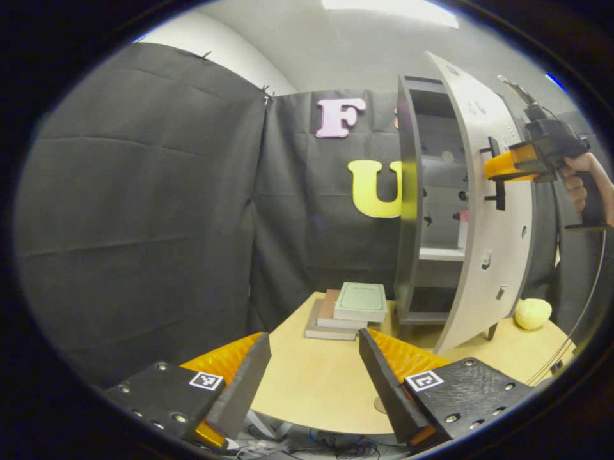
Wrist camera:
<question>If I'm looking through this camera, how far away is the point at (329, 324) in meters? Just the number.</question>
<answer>0.627</answer>
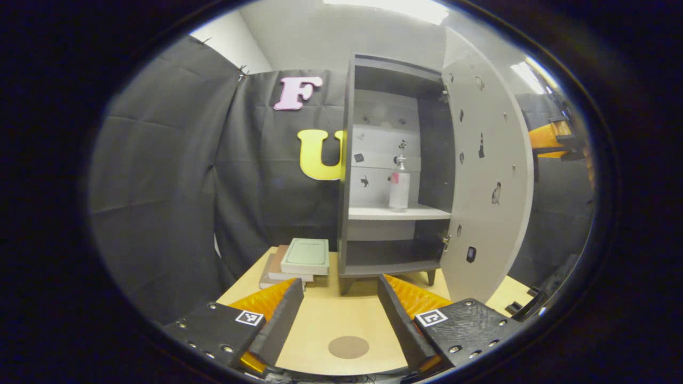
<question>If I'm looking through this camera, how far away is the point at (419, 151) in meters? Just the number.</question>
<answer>0.764</answer>
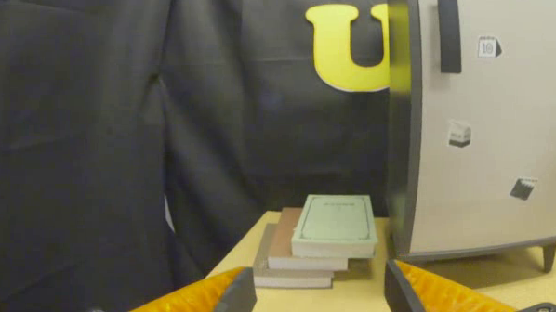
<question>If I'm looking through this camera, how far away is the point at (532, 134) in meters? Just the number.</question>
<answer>0.358</answer>
